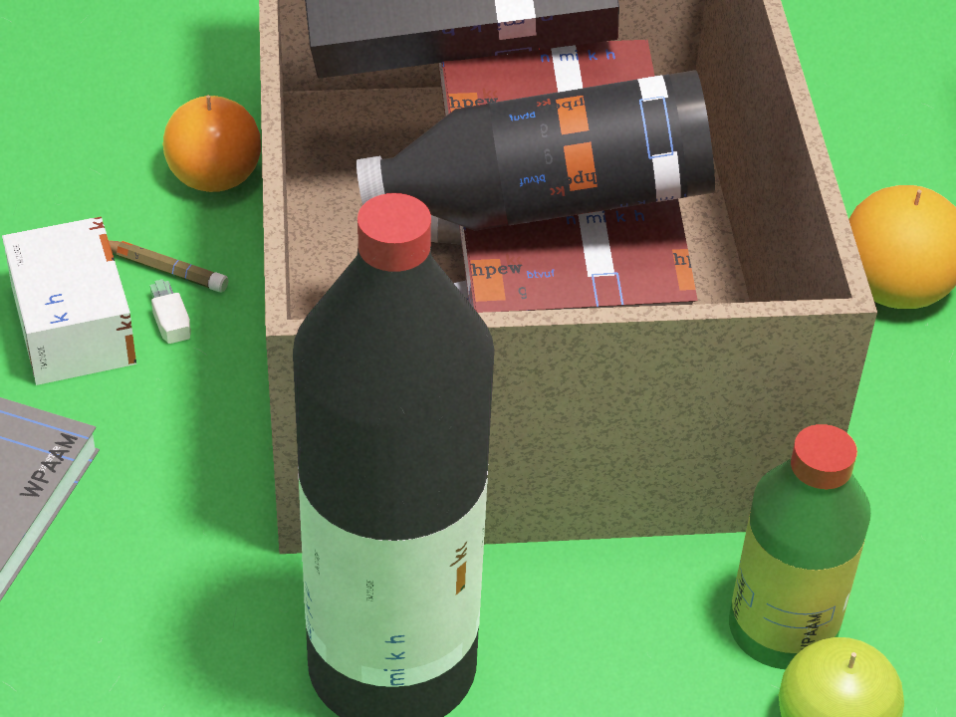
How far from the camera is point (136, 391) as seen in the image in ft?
3.866

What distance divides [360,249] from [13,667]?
0.350 meters

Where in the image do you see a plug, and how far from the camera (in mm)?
(169, 313), 1204 mm

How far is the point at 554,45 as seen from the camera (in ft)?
3.919

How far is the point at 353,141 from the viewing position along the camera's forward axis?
1332 millimetres

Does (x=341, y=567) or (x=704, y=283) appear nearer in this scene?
(x=341, y=567)

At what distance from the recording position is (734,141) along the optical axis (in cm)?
126.8

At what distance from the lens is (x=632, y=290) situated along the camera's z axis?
112.9 cm

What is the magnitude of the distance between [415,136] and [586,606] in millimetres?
390

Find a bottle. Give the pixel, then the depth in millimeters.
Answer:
(392, 474), 880 millimeters

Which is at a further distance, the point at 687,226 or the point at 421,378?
the point at 687,226

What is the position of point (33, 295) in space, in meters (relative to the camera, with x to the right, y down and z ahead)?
(-0.255, -0.036, 1.167)

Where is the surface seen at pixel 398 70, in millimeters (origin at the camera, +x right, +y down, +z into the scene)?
(-53, -193, 1361)

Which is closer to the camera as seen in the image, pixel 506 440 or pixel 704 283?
pixel 506 440

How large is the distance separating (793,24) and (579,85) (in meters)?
0.303

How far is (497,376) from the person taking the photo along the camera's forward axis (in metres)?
1.012

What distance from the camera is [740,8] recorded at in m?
1.236

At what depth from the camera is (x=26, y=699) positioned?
3.384 feet

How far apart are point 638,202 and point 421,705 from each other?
11.73 inches
